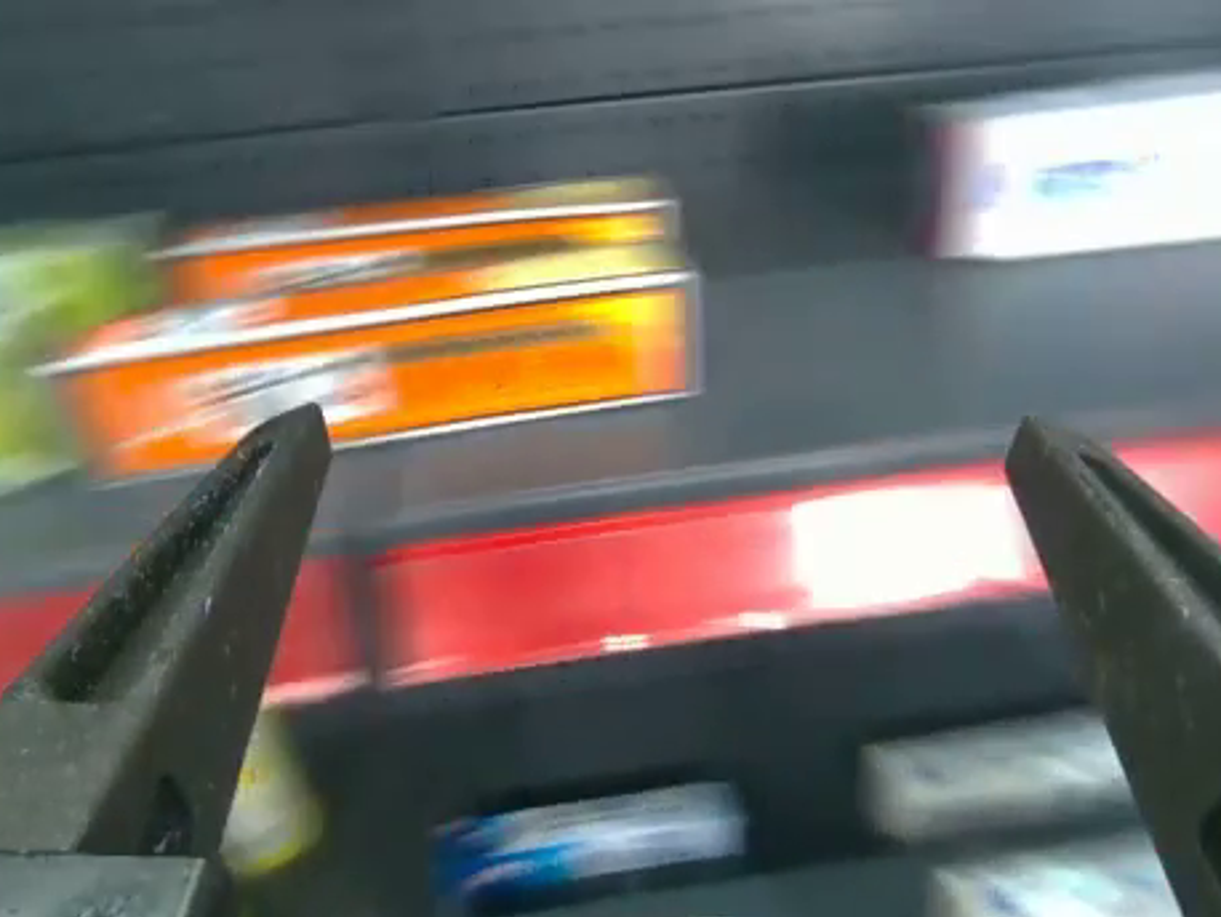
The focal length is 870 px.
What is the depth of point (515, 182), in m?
0.48
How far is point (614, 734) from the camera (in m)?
0.68
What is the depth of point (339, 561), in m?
0.24
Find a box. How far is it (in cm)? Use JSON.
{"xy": [550, 334], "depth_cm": 27.6}
